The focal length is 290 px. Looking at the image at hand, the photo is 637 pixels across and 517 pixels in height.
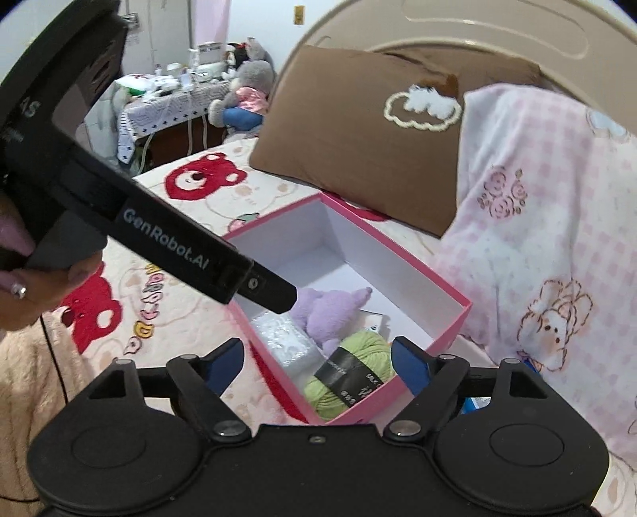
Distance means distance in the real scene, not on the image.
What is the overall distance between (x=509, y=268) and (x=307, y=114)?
534mm

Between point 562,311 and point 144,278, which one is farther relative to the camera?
point 144,278

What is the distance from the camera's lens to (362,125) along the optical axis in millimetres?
520

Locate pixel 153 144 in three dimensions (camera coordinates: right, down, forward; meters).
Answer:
(-0.736, -0.591, 1.089)

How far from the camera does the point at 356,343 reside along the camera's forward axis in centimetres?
30.5

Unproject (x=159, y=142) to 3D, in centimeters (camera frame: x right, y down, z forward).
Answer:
(-71.0, -60.1, 110.4)

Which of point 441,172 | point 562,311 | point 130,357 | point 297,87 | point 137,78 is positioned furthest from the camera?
point 137,78

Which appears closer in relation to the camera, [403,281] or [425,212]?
[403,281]

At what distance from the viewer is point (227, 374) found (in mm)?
117

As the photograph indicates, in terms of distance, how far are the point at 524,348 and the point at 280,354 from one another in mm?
320

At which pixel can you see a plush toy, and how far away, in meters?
(247, 92), 1.053 meters

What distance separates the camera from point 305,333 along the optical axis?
1.255 feet

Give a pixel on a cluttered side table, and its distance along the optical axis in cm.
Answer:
[167, 96], 102.9 cm

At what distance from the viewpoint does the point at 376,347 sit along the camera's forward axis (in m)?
0.297

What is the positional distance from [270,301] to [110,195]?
0.095 meters

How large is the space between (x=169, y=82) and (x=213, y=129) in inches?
16.39

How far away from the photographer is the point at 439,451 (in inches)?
1.78

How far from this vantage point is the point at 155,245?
0.276 ft

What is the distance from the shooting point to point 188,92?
3.412 ft
